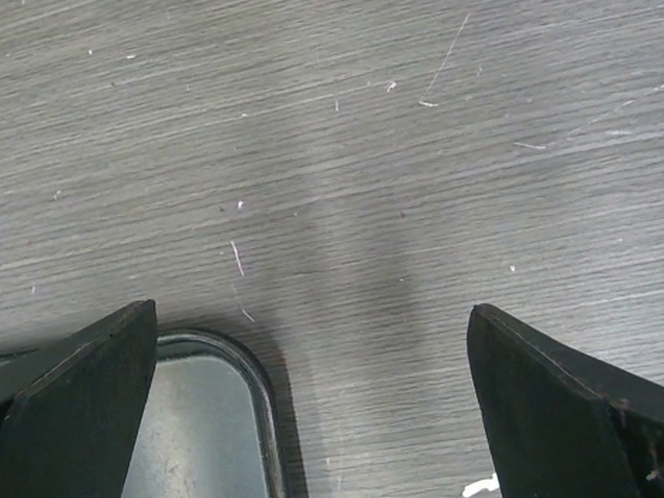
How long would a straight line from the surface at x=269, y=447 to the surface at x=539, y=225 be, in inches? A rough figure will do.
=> 6 inches
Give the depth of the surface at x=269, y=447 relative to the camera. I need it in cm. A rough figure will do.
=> 24 centimetres
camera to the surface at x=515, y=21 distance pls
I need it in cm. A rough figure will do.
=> 24 centimetres
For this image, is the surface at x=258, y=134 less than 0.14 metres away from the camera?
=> no
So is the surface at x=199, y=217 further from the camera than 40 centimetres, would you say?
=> no
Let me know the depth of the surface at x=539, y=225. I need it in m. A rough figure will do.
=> 0.24 metres
